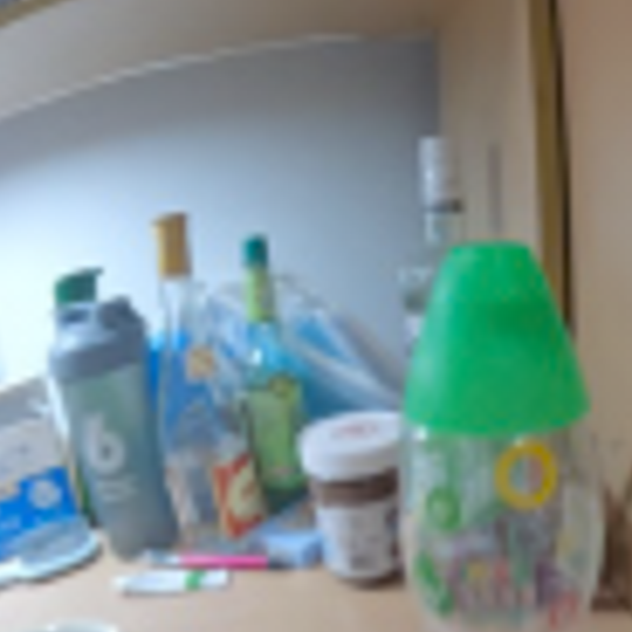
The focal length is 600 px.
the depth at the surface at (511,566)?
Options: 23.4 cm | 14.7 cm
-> 14.7 cm
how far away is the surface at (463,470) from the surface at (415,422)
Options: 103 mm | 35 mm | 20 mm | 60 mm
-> 20 mm
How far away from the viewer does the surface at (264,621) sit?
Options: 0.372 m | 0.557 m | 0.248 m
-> 0.372 m
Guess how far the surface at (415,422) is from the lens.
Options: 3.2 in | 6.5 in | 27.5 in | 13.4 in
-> 6.5 in
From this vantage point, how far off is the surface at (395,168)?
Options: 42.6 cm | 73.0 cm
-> 73.0 cm
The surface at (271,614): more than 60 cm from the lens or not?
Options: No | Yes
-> No
